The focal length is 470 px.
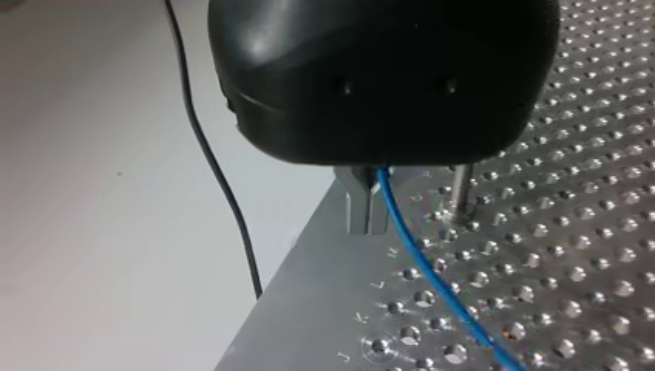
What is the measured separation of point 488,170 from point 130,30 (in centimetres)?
193.0

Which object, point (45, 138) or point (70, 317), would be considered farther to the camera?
point (45, 138)

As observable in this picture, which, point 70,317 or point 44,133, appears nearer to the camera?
point 70,317

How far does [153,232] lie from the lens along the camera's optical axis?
1.150 m

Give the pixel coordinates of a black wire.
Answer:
[215,169]

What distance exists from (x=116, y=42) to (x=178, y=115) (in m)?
0.593

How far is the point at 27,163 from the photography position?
53.87 inches

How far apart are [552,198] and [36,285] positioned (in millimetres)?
1159

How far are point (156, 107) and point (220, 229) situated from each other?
58.9 centimetres

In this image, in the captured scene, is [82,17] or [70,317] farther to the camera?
[82,17]

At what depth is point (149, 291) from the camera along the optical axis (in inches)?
40.95

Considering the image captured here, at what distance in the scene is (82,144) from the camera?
4.596 feet

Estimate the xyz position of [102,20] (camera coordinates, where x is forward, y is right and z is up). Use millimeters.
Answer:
(1929, -942, 734)

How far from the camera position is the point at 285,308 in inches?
8.74

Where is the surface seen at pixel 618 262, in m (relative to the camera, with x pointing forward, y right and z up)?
(0.225, 0.136, -0.029)

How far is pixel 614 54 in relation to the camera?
13.37 inches

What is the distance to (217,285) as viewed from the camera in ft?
3.397

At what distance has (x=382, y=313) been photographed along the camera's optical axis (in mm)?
216
